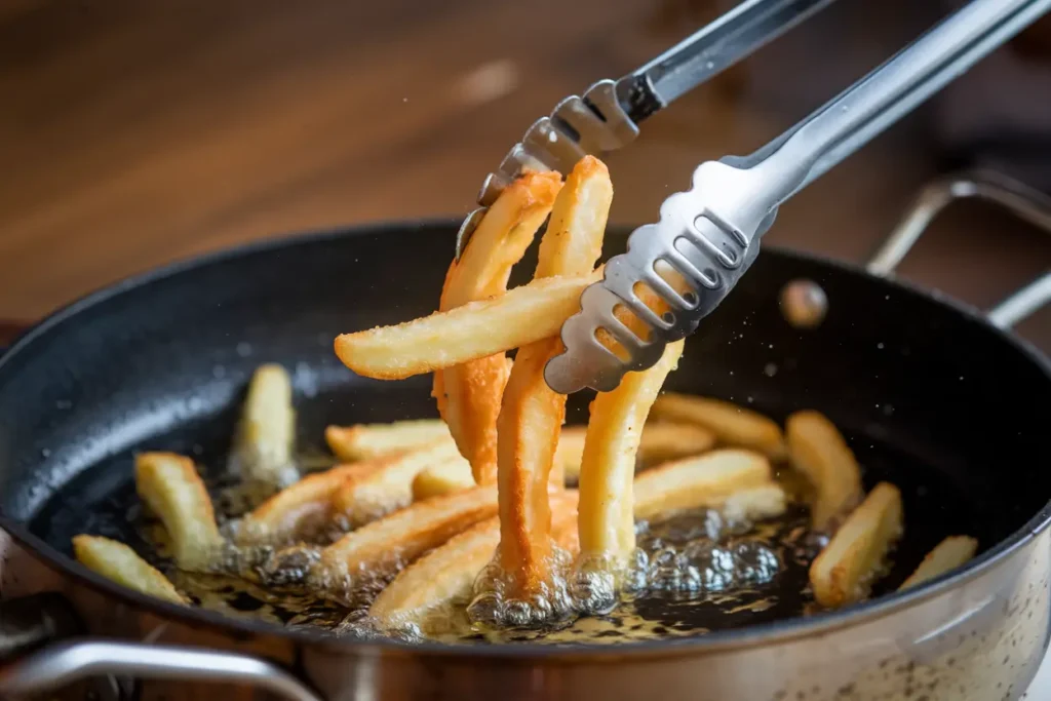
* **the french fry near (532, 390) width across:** 0.013 metres
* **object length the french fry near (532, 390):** 0.105 metres
